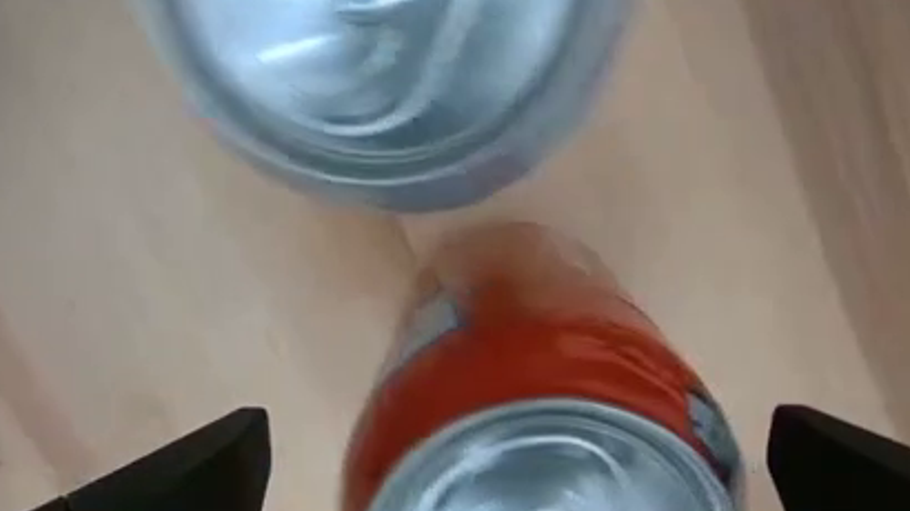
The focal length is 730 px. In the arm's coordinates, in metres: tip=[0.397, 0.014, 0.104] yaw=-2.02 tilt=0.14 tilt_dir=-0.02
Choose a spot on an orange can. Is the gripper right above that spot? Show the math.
Orange can: at (549, 503)
Where the gripper would land: (532, 432)
Error right in the picture ~ 0.002 m
Error up in the picture ~ -0.004 m
Picture right, in the arm's axes = (cos(yaw), sin(yaw)) = (cos(-2.02), sin(-2.02)) = (-0.434, -0.901)
Picture up, in the arm's axes = (-sin(yaw), cos(yaw)) = (0.901, -0.434)
Move = error right * picture right + error up * picture up = 0.002 * (-0.434, -0.901) + (-0.004) * (0.901, -0.434) = (-0.004, 0.000) m
Target = tip + move = (0.397, 0.014) + (-0.004, 0.000) = (0.393, 0.014) m
Length of the move = sqrt((-0.004)**2 + 0.000**2) = 0.004 m
Lined up (within 0.02 m)? 0.004 < 0.02, so yes
